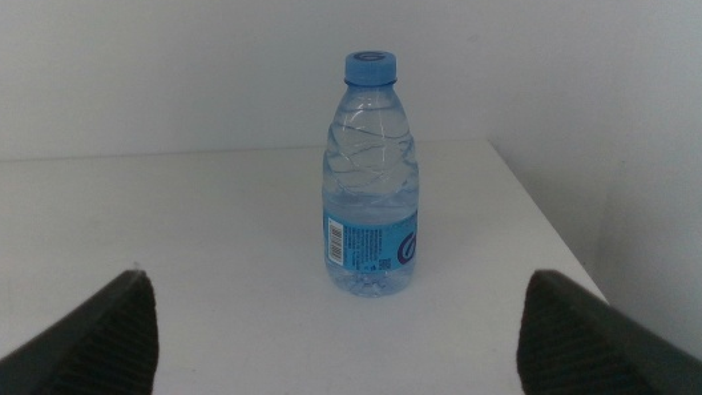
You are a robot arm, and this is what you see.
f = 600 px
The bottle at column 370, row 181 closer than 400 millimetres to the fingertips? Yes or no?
Yes.
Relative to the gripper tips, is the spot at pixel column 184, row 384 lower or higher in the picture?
Lower.
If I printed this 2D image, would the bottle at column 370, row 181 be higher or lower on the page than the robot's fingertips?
Higher.
